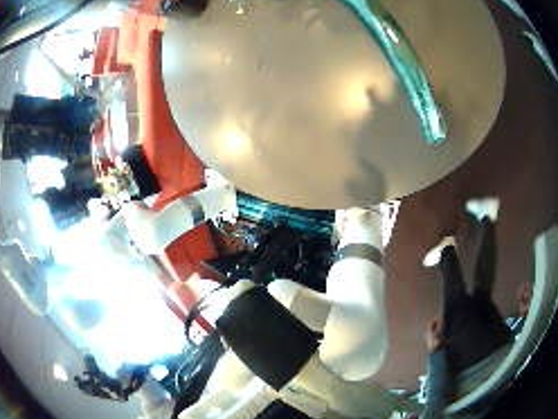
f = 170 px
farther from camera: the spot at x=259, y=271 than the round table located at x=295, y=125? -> yes
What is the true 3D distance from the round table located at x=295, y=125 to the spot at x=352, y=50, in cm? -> 16.6
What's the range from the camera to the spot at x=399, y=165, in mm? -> 240
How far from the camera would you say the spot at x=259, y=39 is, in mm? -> 235
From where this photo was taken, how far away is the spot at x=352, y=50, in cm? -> 18.9
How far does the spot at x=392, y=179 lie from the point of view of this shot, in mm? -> 255
